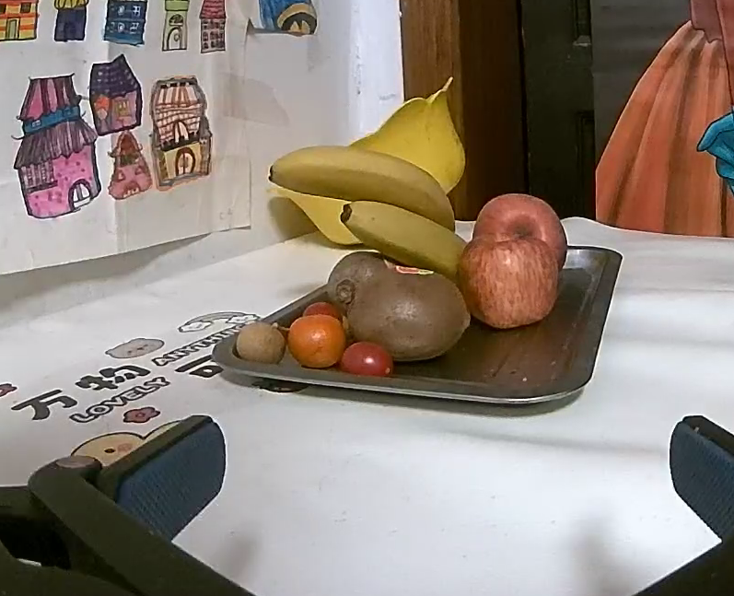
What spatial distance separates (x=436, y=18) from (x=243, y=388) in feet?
2.126

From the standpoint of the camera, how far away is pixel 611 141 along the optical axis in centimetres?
105.9

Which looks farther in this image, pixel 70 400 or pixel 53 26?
pixel 53 26

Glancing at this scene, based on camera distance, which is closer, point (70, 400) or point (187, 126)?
point (70, 400)

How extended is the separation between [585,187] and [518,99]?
183 millimetres

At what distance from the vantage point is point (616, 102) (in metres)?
1.036

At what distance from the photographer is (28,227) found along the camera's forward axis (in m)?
0.556

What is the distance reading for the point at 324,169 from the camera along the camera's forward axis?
1.621ft

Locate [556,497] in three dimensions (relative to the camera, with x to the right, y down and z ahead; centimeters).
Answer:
(8.3, 9.1, 29.6)

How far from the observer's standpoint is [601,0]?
3.235 ft

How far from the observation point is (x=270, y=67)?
798 mm

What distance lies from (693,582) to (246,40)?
2.569ft

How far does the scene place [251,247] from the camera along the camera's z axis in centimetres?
80.6

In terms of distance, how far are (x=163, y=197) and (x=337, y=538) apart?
1.619 feet

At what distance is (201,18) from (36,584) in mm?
720

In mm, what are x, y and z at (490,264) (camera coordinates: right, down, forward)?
(83, -22, 466)

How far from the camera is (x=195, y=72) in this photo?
0.699 m

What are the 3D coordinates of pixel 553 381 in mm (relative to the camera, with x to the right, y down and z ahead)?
(105, 48, 385)

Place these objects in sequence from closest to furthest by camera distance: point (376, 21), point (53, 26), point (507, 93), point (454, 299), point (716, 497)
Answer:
point (716, 497), point (454, 299), point (53, 26), point (376, 21), point (507, 93)

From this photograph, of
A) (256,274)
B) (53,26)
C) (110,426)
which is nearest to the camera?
(110,426)

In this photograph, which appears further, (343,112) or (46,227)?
(343,112)

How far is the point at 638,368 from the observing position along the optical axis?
41.0 centimetres

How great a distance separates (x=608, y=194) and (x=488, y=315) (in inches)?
28.36
